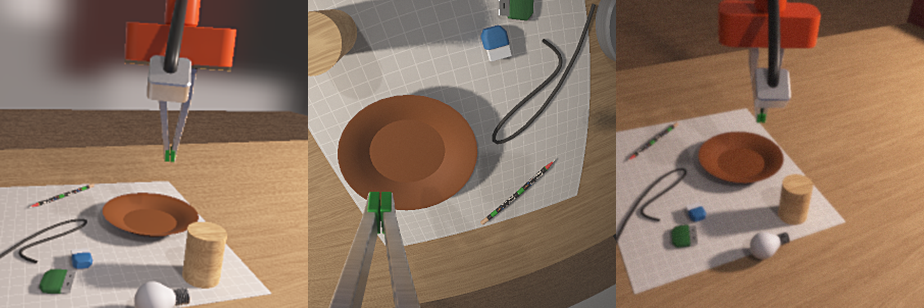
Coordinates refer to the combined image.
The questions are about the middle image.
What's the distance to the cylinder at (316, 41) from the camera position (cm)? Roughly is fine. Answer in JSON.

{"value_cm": 13}

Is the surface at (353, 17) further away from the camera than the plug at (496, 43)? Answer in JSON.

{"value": false}

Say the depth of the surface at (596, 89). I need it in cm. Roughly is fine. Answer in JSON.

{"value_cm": 27}

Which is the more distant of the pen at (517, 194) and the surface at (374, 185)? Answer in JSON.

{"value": "pen at (517, 194)"}

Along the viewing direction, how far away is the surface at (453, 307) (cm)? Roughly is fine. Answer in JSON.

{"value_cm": 228}

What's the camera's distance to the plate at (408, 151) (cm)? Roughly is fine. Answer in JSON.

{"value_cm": 26}

